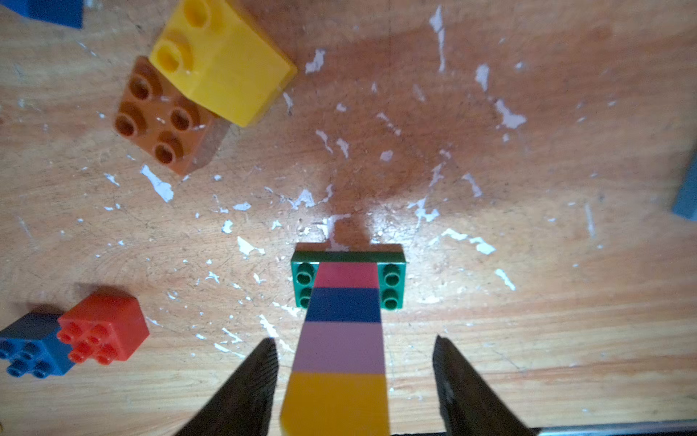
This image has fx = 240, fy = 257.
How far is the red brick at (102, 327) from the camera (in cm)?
14.3
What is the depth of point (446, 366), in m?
0.078
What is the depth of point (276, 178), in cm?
12.5
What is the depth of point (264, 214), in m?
0.133
